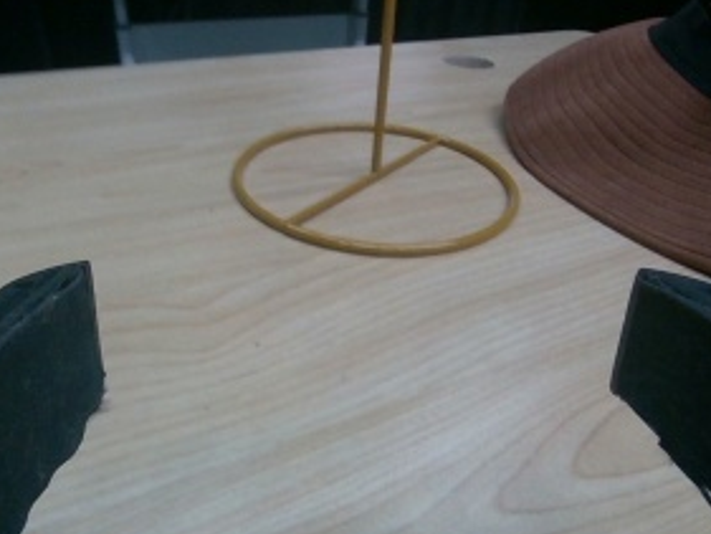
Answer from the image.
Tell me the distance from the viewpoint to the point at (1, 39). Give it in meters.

That's 1.406 meters.

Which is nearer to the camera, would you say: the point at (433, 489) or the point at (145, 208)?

The point at (433, 489).

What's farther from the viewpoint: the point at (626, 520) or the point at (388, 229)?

The point at (388, 229) is farther.

